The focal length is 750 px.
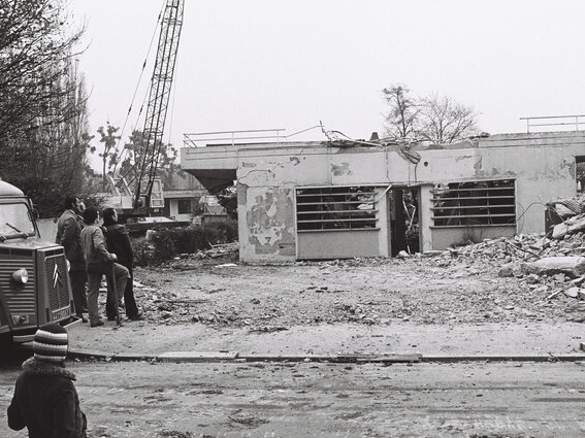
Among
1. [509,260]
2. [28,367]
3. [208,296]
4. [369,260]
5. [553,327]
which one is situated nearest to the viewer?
[28,367]

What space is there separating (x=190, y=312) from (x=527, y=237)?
534 inches

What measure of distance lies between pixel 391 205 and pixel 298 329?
1950 cm

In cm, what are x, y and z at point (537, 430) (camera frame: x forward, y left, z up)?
(675, -215, -186)

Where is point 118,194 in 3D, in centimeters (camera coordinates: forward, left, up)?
(5841, 1369, 194)

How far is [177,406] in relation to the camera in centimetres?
792

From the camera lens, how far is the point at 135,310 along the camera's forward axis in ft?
44.7

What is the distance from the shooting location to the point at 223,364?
1040 cm

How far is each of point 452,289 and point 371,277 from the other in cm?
435

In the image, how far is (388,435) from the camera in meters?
6.66

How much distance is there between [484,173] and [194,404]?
23355 mm

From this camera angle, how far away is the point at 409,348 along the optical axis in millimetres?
11089

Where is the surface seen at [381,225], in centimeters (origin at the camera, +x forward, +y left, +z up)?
(2945, -344, -24)

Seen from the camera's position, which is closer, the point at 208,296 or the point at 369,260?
the point at 208,296

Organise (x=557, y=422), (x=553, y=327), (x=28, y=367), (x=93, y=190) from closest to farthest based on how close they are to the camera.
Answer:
(x=28, y=367), (x=557, y=422), (x=553, y=327), (x=93, y=190)

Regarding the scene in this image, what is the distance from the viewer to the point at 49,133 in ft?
79.9

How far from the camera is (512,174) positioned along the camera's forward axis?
29.3 metres

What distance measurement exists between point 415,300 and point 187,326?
5.15 m

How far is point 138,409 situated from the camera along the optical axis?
7790 millimetres

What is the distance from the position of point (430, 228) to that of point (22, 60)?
1651 cm

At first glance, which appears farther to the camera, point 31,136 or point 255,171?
point 255,171

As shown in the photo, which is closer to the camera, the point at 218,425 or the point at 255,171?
the point at 218,425

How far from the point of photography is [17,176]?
24.6 m
